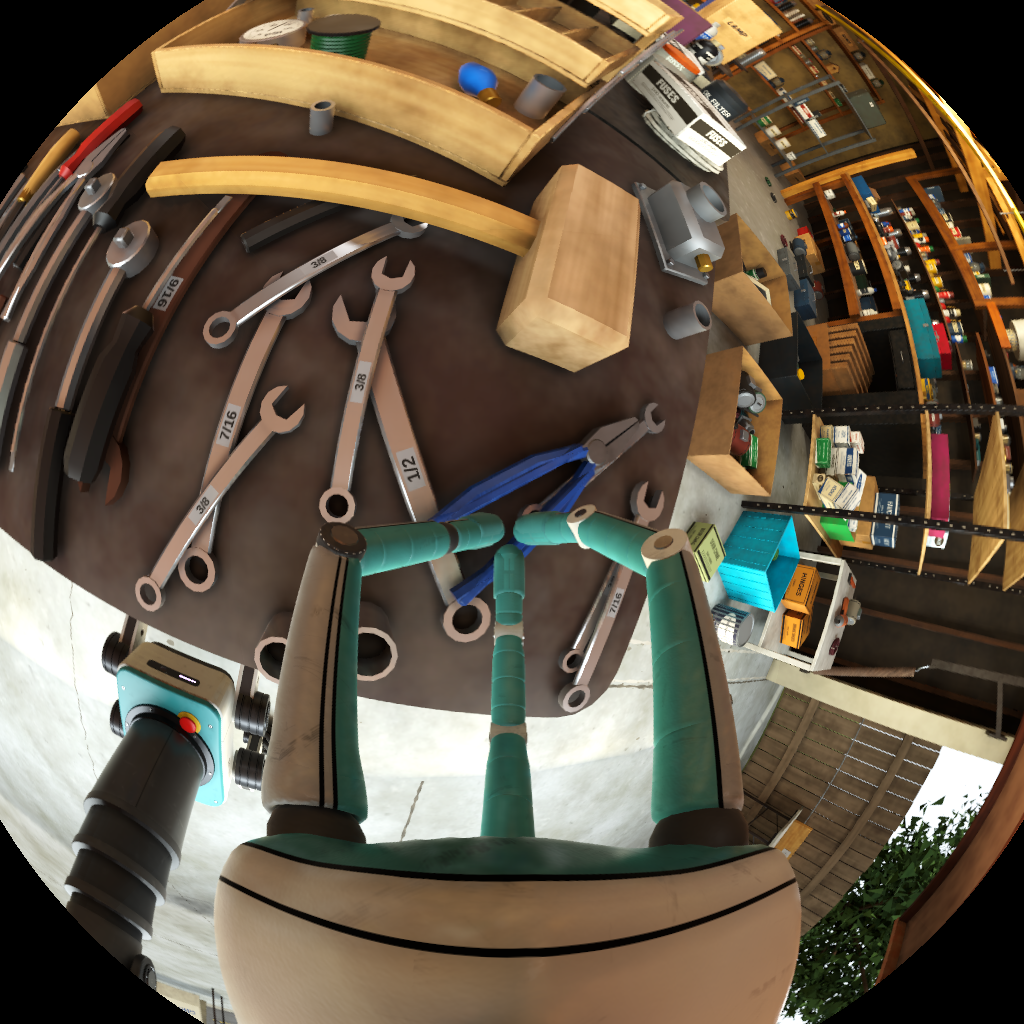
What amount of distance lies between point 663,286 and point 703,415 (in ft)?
3.907

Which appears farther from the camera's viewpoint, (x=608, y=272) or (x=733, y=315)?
(x=733, y=315)

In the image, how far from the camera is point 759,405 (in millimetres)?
1271

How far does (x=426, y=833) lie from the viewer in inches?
38.70

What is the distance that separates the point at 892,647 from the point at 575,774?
248.2 cm

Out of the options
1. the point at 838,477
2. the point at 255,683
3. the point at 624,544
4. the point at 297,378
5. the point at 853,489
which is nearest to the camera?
the point at 624,544

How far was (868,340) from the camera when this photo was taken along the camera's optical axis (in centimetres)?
147.2

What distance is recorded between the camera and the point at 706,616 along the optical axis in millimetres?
65

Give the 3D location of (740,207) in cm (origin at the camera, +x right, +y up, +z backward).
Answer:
(167.7, 223.5, -157.6)

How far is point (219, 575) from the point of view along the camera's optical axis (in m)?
0.150

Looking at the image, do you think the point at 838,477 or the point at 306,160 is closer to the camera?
the point at 306,160

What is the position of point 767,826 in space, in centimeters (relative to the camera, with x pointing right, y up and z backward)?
(227.2, -279.7, -172.1)

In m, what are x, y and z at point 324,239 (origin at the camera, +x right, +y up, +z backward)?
(-0.113, 0.165, -0.153)

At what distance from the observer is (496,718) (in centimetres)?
12.5

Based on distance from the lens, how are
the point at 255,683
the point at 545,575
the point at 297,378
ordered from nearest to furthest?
the point at 297,378, the point at 545,575, the point at 255,683

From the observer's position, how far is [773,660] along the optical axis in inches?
78.77

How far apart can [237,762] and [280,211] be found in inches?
34.15

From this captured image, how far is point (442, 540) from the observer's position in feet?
0.418

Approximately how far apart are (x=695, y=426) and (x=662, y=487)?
1.227m

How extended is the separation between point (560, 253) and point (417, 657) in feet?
0.798

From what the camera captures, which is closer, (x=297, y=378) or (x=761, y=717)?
(x=297, y=378)

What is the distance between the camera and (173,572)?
13.6 centimetres

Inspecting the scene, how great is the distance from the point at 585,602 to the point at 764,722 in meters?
3.383
